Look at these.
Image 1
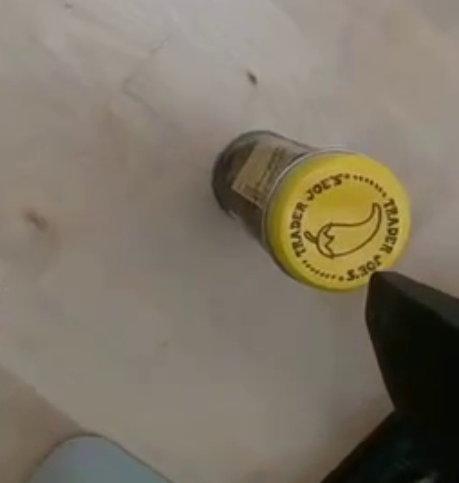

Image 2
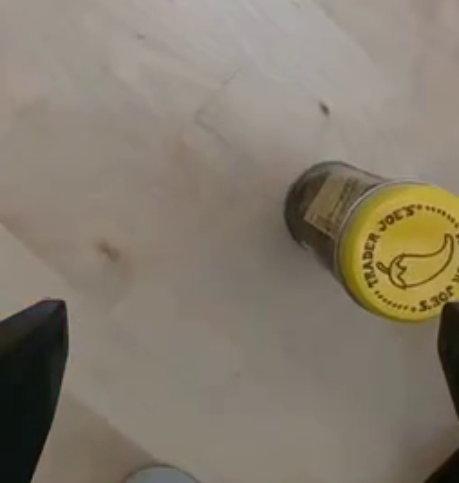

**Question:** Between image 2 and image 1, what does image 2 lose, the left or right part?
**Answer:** right

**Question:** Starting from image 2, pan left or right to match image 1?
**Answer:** right

